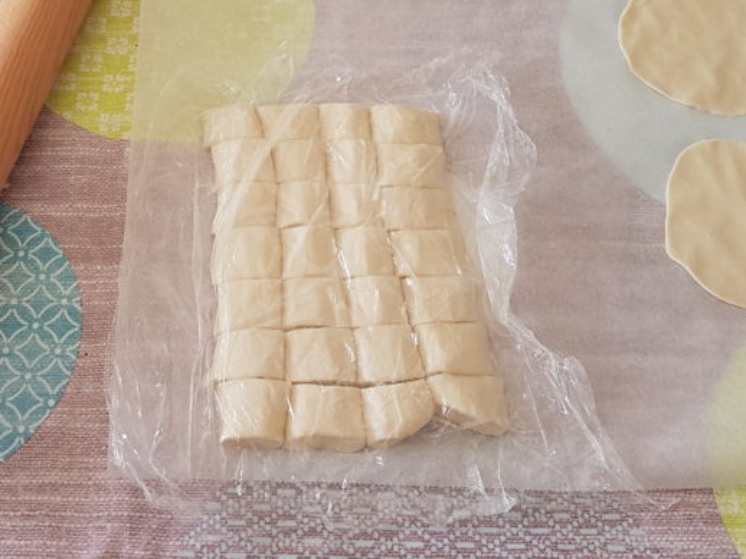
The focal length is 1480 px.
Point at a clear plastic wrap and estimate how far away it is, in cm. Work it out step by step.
Pixel: (195, 322)
Edges: (124, 260), (579, 369)
Size in pixels = √((579 - 124)² + (369 - 260)²) = 468 px
Physical size ≈ 23.2 cm
Distance from the camera = focal length × physical size / size in pixels = 1480 × 23.2 / 468 = 73.4 cm
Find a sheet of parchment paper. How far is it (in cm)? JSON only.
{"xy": [583, 164], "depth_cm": 79.5}
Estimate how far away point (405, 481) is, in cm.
69.4
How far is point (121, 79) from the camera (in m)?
0.827
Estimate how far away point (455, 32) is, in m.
0.845
